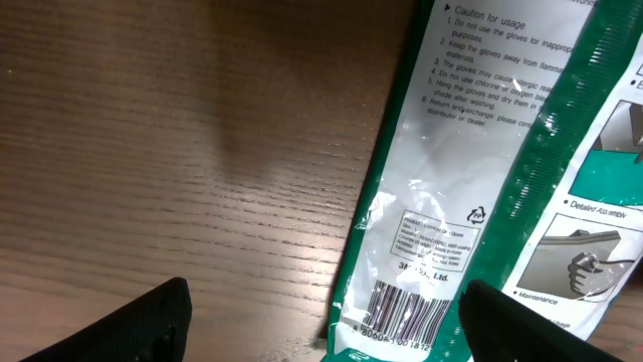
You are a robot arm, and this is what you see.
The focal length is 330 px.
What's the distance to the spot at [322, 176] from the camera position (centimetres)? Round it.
approximately 14 cm
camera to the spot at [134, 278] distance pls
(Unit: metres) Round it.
approximately 0.16 m
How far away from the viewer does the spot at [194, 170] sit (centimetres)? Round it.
approximately 14 cm
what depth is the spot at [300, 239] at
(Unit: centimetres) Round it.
approximately 15 cm
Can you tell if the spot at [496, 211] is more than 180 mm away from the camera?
no
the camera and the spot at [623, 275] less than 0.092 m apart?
no
